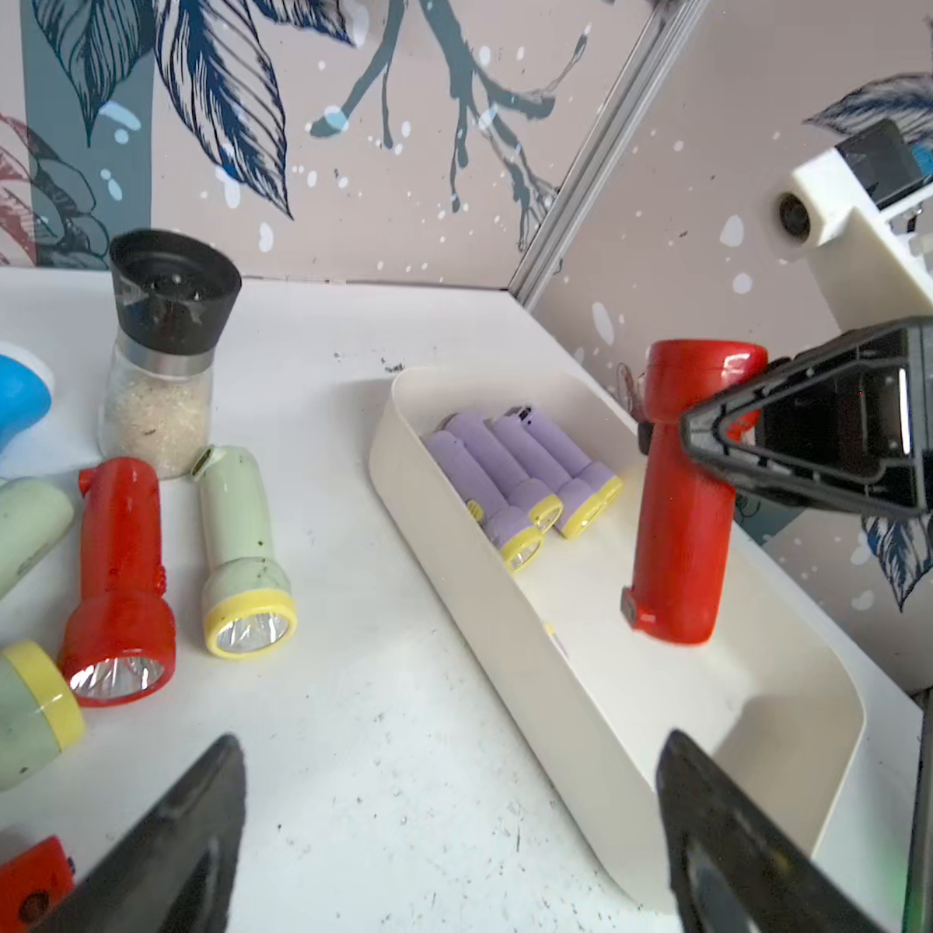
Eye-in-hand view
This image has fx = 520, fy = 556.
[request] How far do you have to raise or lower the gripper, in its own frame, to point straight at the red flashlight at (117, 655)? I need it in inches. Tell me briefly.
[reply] It's 3.2 in down.
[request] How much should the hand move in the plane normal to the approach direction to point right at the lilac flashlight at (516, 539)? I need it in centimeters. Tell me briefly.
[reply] It's 4.9 cm right and 13.2 cm down.
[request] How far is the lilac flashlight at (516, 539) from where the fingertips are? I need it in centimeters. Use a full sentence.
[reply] Distance from the claw tips to the lilac flashlight at (516, 539) is estimated at 28.6 cm.
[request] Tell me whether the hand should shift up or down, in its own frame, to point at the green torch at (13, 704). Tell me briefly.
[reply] It's down in the gripper's frame.
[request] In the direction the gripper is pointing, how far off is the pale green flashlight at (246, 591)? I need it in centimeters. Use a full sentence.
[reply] The forward offset of the pale green flashlight at (246, 591) from the gripper's fingertips along the approach axis is 14.3 cm.
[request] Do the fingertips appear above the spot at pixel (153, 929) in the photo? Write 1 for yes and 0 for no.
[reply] 1.
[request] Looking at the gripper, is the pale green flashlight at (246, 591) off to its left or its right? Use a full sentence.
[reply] With the gripper as reference, the pale green flashlight at (246, 591) sits to the left.
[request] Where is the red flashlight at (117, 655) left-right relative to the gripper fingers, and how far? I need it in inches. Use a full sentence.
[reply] Seen from the wrist camera, the red flashlight at (117, 655) is offset from the fingertips by 5.5 in left.
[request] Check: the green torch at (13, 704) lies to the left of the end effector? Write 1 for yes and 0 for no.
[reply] 1
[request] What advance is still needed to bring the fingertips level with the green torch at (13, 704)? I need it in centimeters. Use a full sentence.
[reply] The remaining forward travel before the fingers are even with the green torch at (13, 704) is 7.1 cm.
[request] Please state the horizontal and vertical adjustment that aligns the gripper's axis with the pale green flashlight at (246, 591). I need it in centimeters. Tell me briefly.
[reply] It's 10.1 cm left and 8.7 cm down.
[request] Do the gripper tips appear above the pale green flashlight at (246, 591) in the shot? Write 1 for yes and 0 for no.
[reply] 0.
